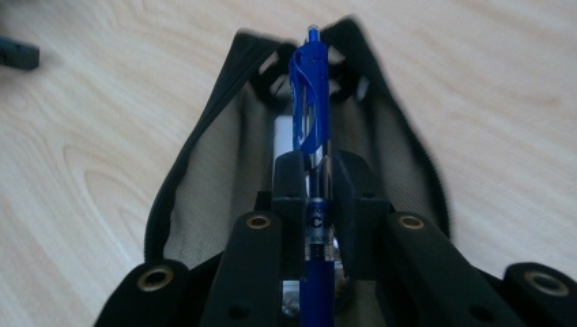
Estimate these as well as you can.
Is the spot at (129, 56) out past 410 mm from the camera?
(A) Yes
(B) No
B
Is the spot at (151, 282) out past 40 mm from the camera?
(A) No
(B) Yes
B
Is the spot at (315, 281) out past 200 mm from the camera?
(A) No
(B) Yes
A
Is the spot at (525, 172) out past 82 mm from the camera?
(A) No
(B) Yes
B
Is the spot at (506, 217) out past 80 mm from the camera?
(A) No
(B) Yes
B
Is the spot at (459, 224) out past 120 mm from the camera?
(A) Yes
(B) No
A
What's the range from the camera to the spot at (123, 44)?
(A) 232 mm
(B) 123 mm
A
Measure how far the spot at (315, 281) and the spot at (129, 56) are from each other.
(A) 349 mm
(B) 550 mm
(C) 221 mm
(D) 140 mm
C
